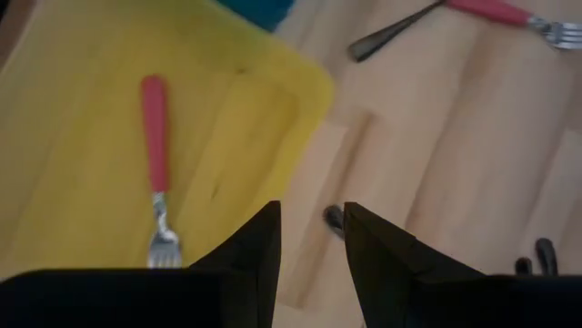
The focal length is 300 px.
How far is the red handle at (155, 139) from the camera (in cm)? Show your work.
Actual size ≈ 9.6 cm
Endpoints: (152, 75), (158, 191)
Apparent size = sqrt((158 - 152)^2 + (191 - 75)^2) = 116 px
Depth = focal length * actual size / apparent size = 300 * 9.6 / 116 = 24.8 cm
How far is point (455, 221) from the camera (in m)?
0.303
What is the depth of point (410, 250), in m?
0.070
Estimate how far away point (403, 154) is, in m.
0.290
